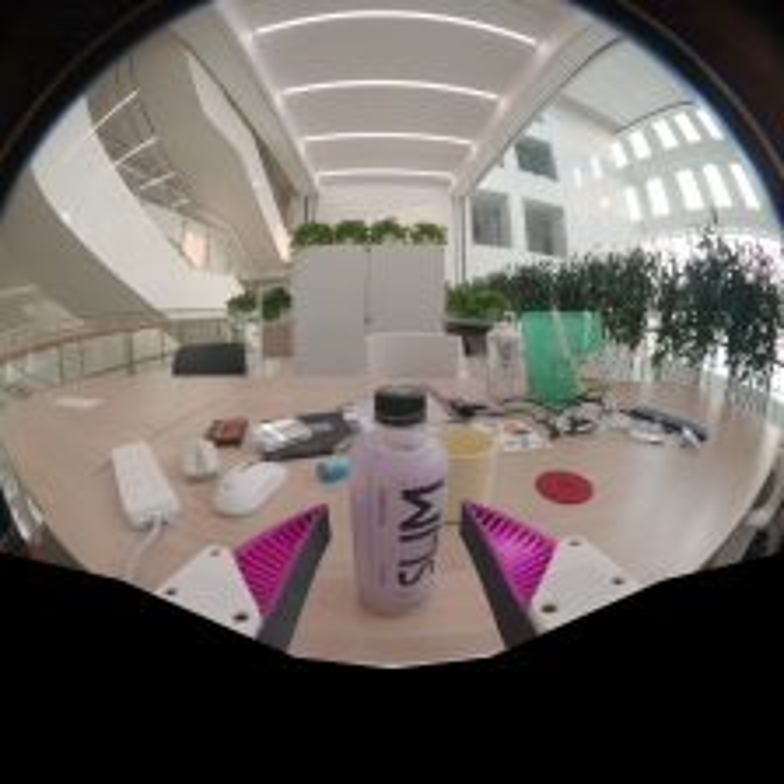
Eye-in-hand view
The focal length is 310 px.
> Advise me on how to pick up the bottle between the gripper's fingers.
Grip it gently around the middle of its body and keep it upright so that it doesn't tip or get squashed.
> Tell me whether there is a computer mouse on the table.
Yes, there is.
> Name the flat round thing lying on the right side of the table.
It is a red disc that looks like a coaster.
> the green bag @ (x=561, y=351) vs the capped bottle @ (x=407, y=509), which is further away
the green bag
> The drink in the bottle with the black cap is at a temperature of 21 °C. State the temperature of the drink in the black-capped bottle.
21 °C
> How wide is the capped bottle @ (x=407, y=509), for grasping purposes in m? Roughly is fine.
0.06 m
